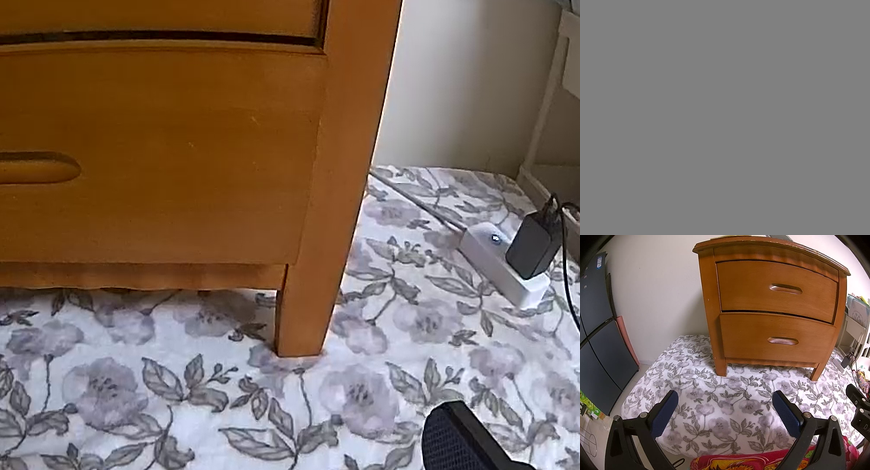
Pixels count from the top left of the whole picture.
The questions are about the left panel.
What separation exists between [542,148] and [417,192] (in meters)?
0.294

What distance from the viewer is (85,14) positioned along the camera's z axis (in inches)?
10.66

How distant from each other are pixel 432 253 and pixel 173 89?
40.0 cm

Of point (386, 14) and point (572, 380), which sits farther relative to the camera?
point (572, 380)

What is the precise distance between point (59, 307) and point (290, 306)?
0.208 meters

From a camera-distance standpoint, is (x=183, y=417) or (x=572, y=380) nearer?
(x=183, y=417)

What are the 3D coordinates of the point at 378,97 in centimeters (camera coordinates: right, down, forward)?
(5.8, -8.6, 32.7)

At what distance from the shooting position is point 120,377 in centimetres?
39.9

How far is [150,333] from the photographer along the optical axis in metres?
0.440

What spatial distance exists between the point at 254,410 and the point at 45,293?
223 millimetres

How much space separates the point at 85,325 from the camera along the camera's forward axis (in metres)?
0.434

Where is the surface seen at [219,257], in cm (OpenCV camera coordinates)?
(-5.0, 1.6, 37.2)

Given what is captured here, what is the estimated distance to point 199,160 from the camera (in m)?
0.325

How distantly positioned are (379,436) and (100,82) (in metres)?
0.327

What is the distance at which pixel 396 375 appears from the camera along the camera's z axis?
1.479 feet

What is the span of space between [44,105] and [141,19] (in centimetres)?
7.7

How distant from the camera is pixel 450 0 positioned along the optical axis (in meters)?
0.664

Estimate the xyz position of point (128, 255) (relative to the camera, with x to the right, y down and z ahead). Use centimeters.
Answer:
(-11.2, 1.4, 35.9)

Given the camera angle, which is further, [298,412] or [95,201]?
[298,412]

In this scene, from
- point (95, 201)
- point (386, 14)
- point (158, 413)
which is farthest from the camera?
point (158, 413)

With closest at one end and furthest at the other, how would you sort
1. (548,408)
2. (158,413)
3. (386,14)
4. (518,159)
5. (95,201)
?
(386,14) → (95,201) → (158,413) → (548,408) → (518,159)

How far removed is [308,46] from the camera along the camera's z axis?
31.0 cm

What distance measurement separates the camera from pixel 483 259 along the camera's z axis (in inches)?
23.07
